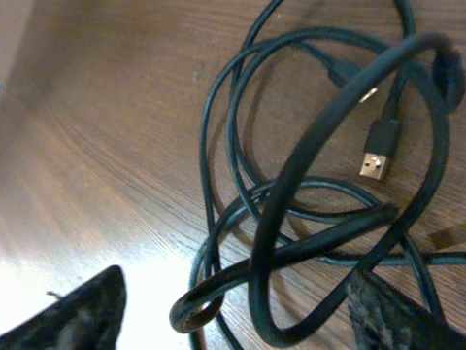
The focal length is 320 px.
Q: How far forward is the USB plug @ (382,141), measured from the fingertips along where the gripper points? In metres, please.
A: 0.088 metres.
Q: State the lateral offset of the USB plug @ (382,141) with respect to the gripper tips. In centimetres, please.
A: Estimate: 7.7 centimetres right.
